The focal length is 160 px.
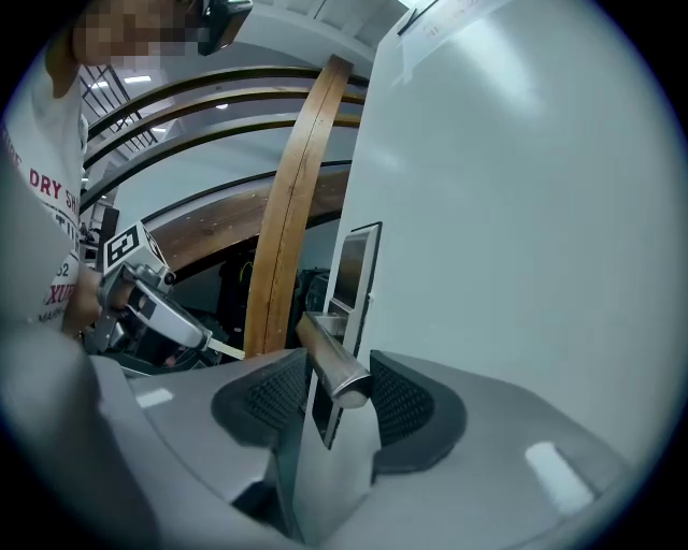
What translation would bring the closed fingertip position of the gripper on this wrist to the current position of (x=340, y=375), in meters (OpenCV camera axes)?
(0.005, 0.008, -0.018)

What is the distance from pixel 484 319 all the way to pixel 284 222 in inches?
22.59

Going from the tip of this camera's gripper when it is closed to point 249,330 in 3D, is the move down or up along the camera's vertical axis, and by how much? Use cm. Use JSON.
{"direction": "down", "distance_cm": 14.3}

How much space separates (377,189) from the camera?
0.662 feet

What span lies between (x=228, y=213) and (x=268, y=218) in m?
0.231

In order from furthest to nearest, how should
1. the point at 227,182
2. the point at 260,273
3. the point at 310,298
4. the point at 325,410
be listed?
the point at 227,182 > the point at 310,298 > the point at 260,273 > the point at 325,410

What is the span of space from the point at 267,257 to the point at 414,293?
1.649ft

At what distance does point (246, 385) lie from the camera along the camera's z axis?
0.050 m

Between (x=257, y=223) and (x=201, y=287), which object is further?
(x=201, y=287)

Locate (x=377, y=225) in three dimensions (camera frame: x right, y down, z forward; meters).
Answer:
(0.041, -0.057, 0.184)

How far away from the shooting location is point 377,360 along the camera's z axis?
8.3 centimetres

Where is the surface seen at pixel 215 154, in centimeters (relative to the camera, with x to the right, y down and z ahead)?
(-148.0, -139.6, 134.4)

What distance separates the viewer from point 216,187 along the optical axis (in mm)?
1464

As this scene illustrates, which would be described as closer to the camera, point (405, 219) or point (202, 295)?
point (405, 219)

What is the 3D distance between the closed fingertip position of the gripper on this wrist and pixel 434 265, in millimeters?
98

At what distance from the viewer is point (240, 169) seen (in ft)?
4.996

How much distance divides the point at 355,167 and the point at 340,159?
83.57 inches

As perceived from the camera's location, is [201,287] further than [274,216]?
Yes

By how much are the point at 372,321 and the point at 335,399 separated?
9.5 cm

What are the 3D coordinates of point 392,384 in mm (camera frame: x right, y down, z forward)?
(25, 56, 71)

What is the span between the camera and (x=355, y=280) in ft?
0.625

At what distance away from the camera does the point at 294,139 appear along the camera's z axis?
0.502 metres

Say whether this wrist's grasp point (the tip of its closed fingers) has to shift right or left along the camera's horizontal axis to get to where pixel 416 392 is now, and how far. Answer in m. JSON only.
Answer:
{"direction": "right", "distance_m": 0.038}

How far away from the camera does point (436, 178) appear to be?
0.393 feet

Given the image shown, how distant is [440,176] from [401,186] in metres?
0.050

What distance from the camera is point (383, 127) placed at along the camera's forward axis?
213mm

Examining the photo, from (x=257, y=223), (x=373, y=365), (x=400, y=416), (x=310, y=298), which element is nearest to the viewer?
(x=400, y=416)
